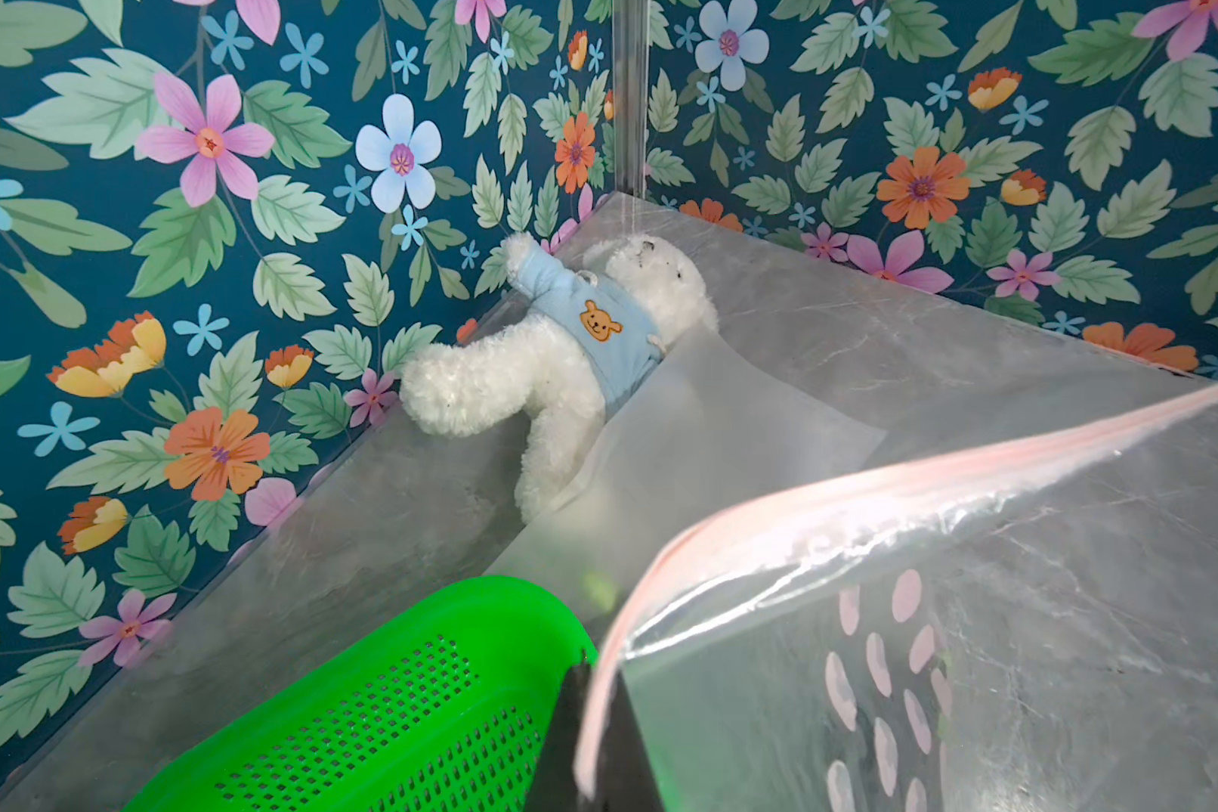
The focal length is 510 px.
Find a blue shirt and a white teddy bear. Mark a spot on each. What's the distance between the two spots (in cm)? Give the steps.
Blue shirt: at (598, 313), depth ≈ 44.5 cm
White teddy bear: at (563, 367), depth ≈ 42.9 cm
Gap in the image plane ≈ 5.4 cm
Depth gap = 44.5 − 42.9 = 1.6 cm
Straight-line distance = √(gap in the image plane² + depth gap²) = √(5.4² + 1.6²) = 5.6 cm
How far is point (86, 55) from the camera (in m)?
0.27
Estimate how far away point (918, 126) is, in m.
0.53
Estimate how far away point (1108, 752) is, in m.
0.32
